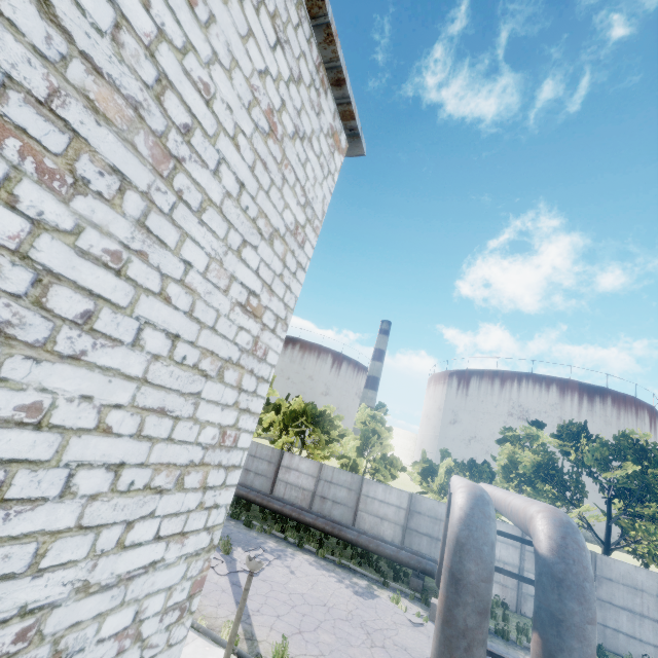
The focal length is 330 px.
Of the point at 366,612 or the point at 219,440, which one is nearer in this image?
the point at 219,440

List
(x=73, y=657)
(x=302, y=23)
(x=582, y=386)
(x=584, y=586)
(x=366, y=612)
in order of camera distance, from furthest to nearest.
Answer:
(x=582, y=386), (x=366, y=612), (x=302, y=23), (x=584, y=586), (x=73, y=657)

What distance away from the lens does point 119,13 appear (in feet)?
8.23

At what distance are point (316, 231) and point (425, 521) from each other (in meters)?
18.7

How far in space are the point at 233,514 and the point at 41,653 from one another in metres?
17.2

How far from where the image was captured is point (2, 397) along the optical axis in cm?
218

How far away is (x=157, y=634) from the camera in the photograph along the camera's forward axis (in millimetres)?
3734

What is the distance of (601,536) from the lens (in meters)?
62.1

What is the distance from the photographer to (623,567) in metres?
15.3

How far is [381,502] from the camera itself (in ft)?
63.7

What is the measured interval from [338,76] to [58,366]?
5.85 metres

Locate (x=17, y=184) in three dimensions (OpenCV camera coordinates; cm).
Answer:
(-199, -92, 210)

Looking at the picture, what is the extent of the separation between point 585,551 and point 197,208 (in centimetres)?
593

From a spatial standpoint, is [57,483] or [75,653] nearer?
[57,483]

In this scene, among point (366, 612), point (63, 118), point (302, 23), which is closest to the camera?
point (63, 118)

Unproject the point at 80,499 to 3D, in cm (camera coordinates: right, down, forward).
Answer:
(-207, 142, 274)

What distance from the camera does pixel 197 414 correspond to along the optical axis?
384 centimetres

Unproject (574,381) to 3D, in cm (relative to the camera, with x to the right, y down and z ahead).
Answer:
(5329, 1151, 7150)

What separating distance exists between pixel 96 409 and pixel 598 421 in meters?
89.9

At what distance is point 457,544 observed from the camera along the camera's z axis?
4.15m

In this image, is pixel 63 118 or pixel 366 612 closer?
pixel 63 118

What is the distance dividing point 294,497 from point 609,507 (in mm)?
17895

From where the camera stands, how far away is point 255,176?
4.20m
